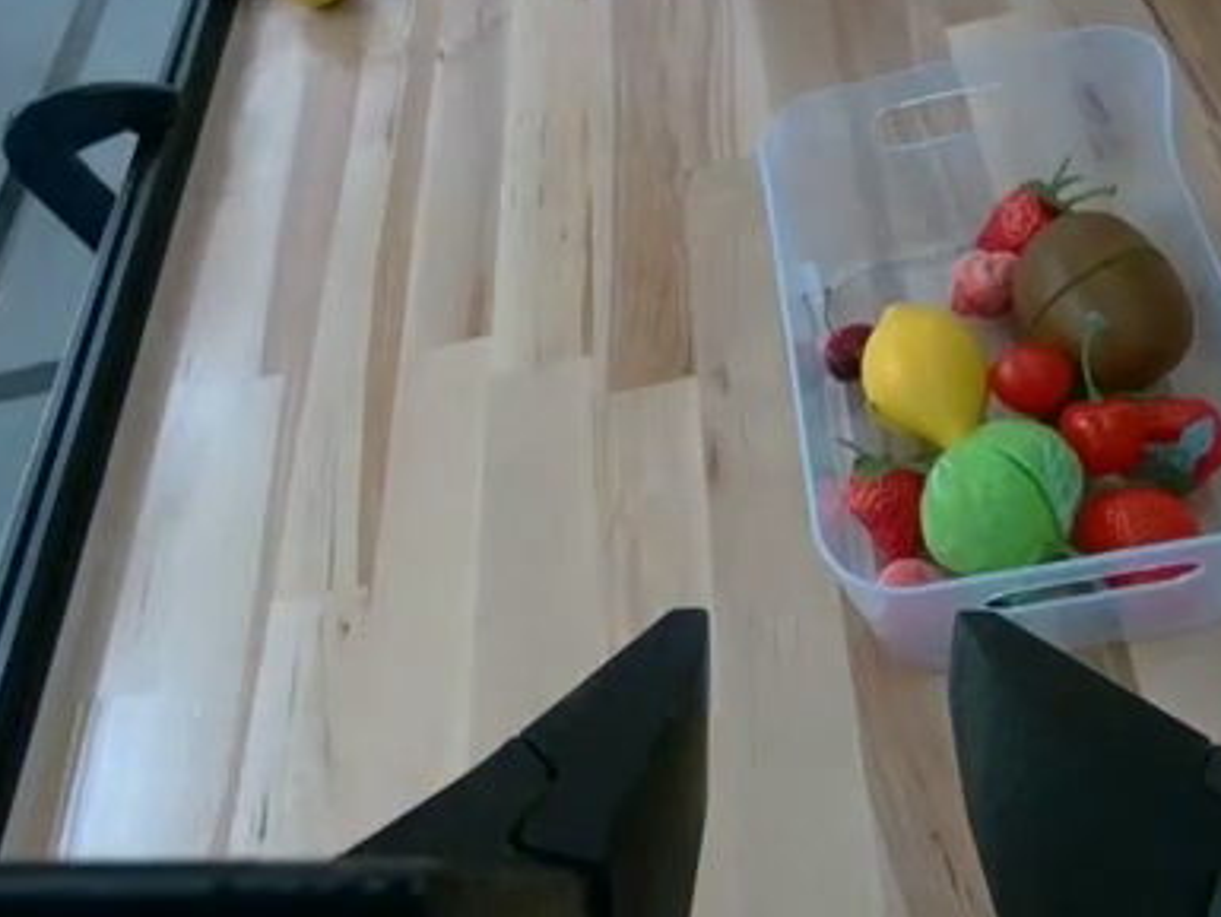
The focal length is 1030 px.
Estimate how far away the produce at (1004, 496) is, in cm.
30.6
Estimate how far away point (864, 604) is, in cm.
28.8
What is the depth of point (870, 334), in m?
0.372
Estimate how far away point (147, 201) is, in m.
0.517
